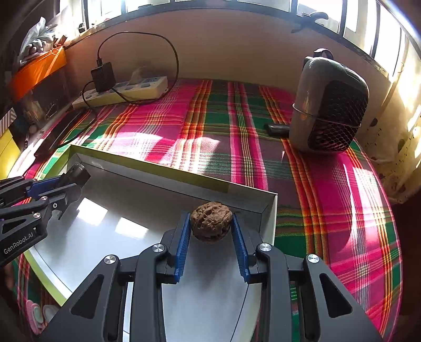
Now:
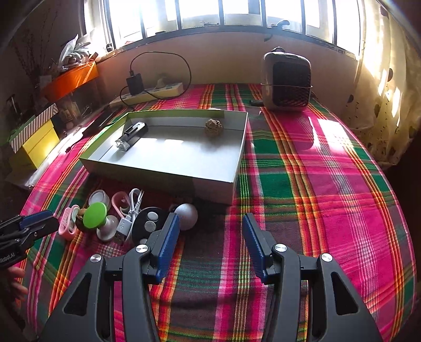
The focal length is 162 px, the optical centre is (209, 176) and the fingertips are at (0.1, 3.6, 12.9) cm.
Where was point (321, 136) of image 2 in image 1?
[359, 210]
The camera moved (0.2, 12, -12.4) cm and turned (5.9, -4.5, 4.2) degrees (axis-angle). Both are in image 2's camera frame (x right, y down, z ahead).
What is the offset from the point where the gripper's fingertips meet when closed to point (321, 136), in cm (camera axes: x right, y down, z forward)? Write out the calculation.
Match in image 1: (359, 210)
Lens distortion: too large to triangulate
Depth by eye ≈ 24.5 cm
Right of the camera ≈ 21.2 cm
Down from the camera ≈ -7.6 cm
From the fingertips = (right, down, depth) - fingertips = (21.2, -7.6, 24.5) - (0.1, 3.6, 12.9) = (21.1, -11.2, 11.6) cm
Between the fingers? no
